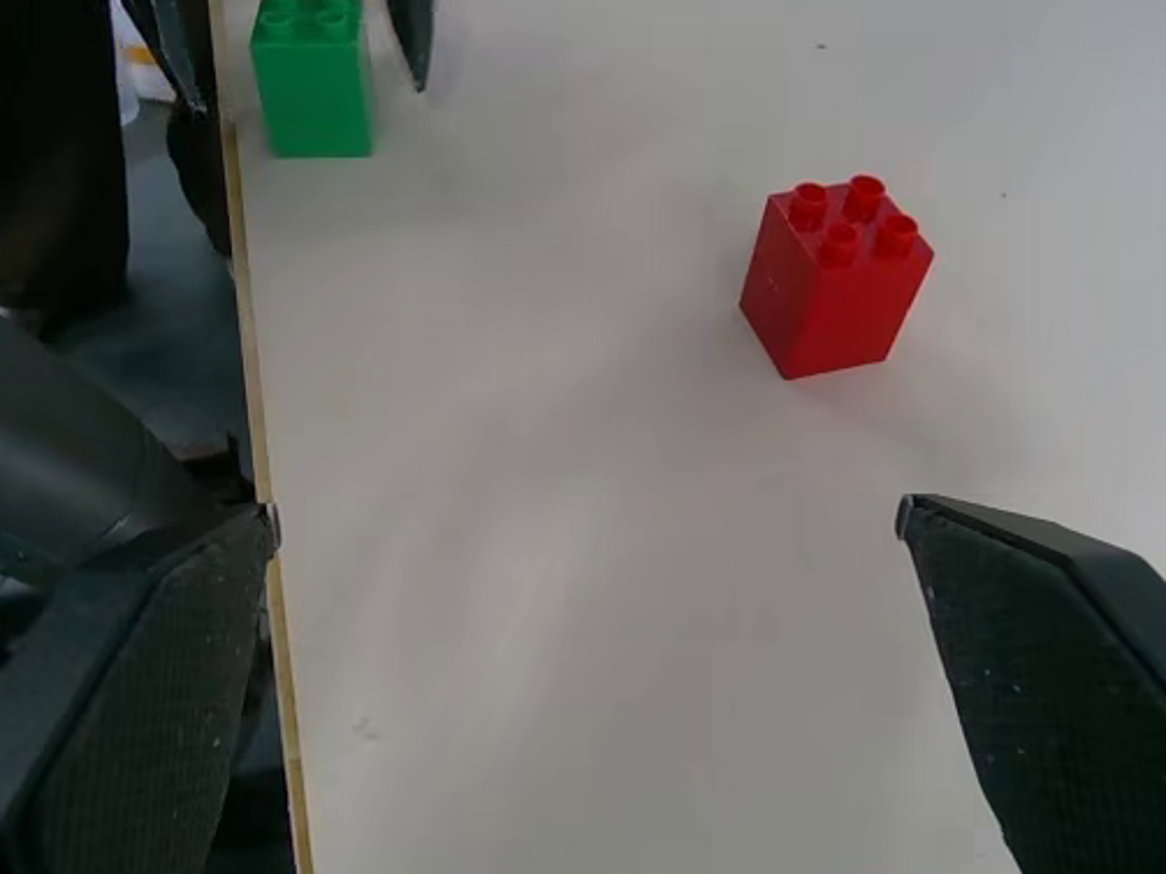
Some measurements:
Before I do anything, I need to know how wide the block near (840, 260) is. Use m. Just the number.

0.040

distance camera the block near (840, 260)
Use m. Just the number.

0.213

